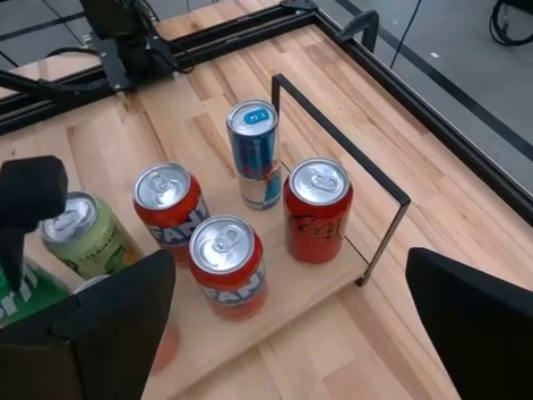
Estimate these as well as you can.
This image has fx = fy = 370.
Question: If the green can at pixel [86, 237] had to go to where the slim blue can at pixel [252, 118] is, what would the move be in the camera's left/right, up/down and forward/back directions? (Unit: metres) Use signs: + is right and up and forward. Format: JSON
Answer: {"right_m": 0.148, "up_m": 0.115, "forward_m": 0.044}

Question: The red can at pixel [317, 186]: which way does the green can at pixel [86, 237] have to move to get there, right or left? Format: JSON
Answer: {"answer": "right"}

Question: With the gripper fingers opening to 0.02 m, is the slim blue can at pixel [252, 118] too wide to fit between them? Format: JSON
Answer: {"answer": true}

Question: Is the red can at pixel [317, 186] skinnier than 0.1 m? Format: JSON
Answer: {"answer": true}

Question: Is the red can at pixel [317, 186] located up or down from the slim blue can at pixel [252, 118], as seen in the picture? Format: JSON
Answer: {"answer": "down"}

